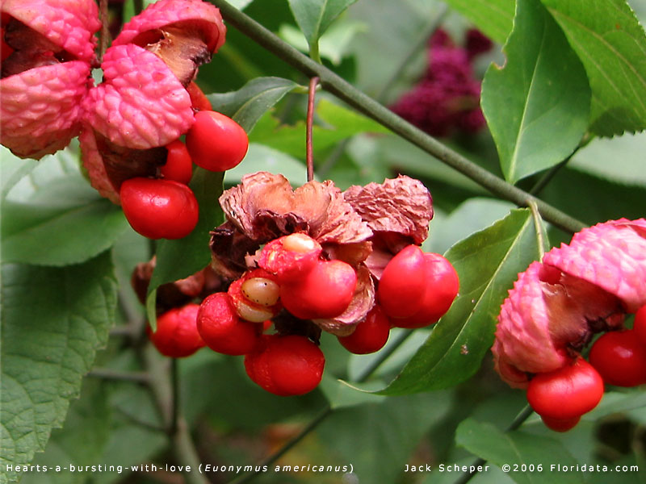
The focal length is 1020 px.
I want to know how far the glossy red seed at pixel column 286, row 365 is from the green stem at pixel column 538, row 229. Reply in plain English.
The distance from the glossy red seed at pixel column 286, row 365 to the green stem at pixel column 538, row 229 is 33 millimeters.
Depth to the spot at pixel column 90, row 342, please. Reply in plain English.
In camera coordinates, the spot at pixel column 90, row 342 has a depth of 124 millimeters.
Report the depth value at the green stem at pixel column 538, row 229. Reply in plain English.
The picture puts the green stem at pixel column 538, row 229 at a depth of 111 millimeters.
